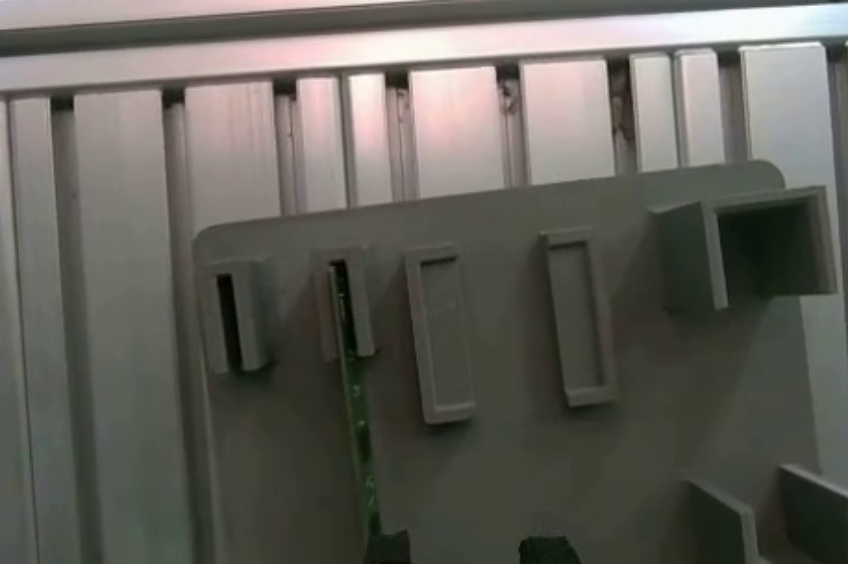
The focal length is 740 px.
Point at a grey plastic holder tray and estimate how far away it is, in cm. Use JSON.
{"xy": [584, 365], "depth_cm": 24.2}
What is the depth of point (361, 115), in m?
0.259
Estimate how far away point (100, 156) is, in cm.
25.8
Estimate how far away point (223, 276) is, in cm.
23.2
